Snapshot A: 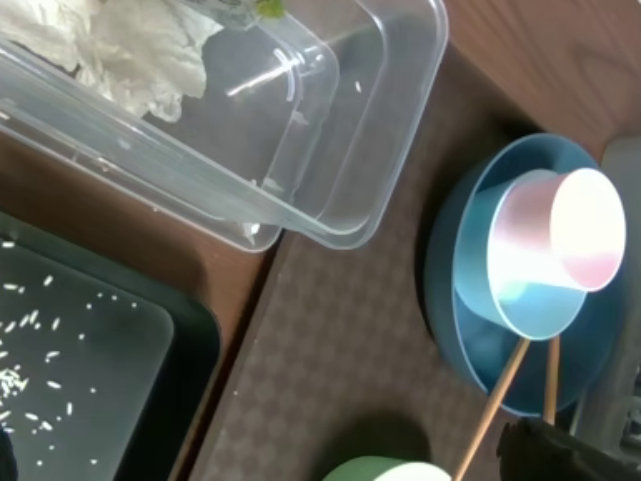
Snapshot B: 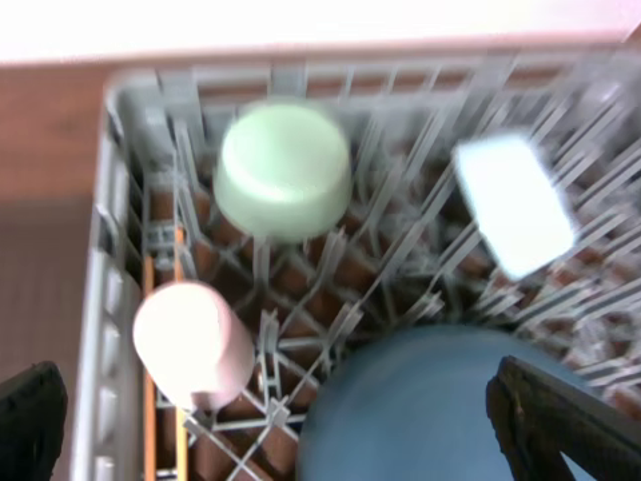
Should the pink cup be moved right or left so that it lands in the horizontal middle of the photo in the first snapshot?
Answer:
Left.
